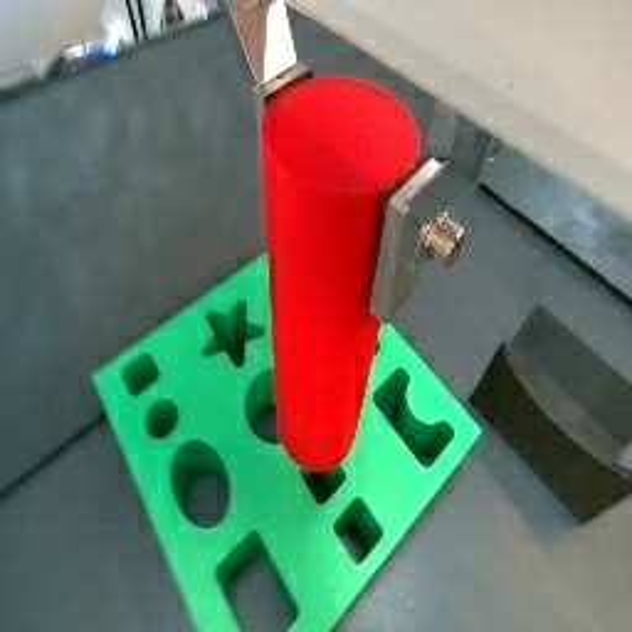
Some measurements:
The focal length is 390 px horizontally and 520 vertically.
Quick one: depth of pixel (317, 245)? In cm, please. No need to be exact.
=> 12 cm
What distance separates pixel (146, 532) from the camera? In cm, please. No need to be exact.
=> 31 cm
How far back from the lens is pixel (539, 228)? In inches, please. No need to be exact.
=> 19 in
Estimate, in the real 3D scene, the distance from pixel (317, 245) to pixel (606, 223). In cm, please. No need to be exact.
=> 49 cm
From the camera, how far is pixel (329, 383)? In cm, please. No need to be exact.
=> 17 cm
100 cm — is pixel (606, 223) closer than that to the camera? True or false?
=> true
